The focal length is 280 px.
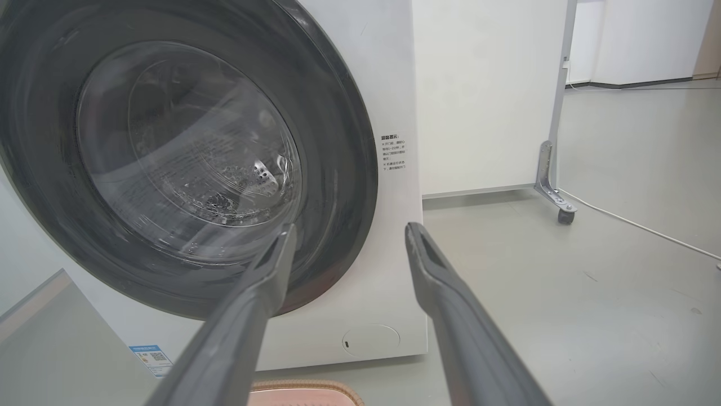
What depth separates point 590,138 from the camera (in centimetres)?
158.0

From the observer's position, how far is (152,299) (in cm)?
43.7

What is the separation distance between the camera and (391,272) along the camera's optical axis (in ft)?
1.523

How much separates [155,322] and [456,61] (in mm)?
1021

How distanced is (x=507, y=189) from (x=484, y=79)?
418 millimetres

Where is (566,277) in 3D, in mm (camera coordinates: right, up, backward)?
(547, -140, -729)

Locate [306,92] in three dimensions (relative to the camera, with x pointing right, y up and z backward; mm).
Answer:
(-62, 151, -318)

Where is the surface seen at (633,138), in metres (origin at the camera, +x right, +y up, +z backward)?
(1.535, 0.487, -1.504)

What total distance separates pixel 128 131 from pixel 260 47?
0.237m

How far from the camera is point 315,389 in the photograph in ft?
1.435

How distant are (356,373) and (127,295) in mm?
446

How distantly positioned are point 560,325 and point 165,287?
0.786 metres

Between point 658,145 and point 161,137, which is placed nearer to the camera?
point 161,137

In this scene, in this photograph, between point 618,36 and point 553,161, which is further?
point 618,36

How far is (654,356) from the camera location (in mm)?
510

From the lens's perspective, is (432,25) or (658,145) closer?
(432,25)

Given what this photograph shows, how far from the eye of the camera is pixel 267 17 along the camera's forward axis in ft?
0.897

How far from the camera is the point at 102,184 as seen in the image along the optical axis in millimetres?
392

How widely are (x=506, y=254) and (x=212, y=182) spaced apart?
2.686 ft

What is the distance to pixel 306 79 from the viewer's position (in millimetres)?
308

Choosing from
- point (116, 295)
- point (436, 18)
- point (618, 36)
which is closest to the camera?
point (116, 295)

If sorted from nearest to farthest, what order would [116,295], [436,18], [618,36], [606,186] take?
[116,295] < [436,18] < [606,186] < [618,36]

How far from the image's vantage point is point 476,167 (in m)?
1.030
